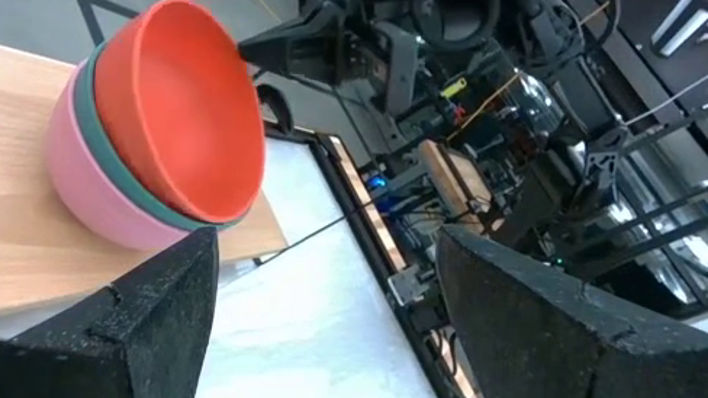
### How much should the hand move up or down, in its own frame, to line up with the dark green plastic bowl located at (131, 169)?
down 2.1 cm

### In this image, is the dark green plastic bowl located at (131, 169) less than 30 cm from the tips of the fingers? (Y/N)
Y

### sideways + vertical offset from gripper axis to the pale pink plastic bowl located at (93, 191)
left 10.5 cm / down 3.4 cm

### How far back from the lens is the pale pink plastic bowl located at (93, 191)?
22.9 cm

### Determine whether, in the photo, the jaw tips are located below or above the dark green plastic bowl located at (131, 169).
below

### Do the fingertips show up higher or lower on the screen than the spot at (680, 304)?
higher

